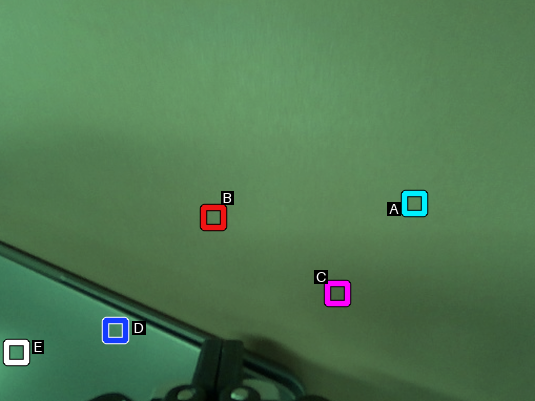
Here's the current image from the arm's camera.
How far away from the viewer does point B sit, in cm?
17.5 cm.
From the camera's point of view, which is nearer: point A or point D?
Point A.
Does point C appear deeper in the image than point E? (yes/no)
No.
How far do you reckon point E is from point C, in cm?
16.9 cm.
